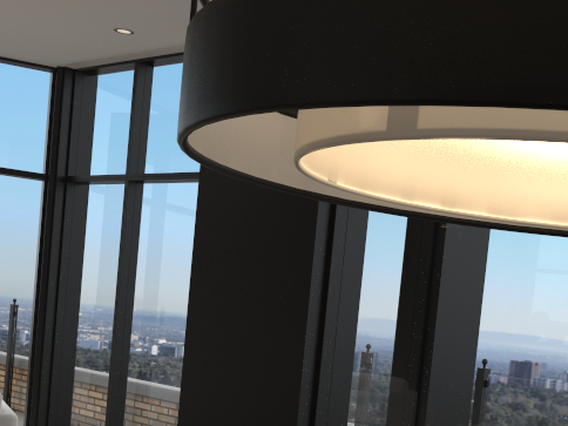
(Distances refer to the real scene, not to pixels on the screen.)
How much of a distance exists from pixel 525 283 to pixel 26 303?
4.83m

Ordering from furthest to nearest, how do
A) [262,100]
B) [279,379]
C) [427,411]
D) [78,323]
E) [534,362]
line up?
[78,323]
[279,379]
[427,411]
[534,362]
[262,100]

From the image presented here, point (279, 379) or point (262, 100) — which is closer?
point (262, 100)

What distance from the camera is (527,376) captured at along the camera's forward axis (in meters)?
2.89

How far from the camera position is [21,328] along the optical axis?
710 cm

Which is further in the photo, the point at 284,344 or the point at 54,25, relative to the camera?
the point at 54,25

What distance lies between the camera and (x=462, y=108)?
0.52 meters

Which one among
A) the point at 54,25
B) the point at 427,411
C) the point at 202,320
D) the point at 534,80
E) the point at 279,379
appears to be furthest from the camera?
the point at 54,25

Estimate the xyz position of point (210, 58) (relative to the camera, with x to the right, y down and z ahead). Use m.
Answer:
(-0.04, -0.08, 0.57)

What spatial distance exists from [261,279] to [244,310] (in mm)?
132

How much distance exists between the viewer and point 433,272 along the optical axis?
3.21m

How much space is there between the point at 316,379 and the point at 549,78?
3082 millimetres

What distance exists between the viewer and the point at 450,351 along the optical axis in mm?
3113

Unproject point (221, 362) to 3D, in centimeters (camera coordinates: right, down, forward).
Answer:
(-23, 53, 374)

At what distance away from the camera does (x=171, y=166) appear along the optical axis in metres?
6.36

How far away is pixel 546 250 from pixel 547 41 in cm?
256

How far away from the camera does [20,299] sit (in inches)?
280

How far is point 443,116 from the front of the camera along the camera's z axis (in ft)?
1.74

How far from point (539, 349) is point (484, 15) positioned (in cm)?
255

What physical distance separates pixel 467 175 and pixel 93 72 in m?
6.65

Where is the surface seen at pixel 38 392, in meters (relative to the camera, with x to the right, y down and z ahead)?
(-1.63, 1.19, 6.99)

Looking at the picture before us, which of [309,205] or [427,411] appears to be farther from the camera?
[309,205]

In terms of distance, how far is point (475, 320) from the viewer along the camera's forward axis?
3057 millimetres
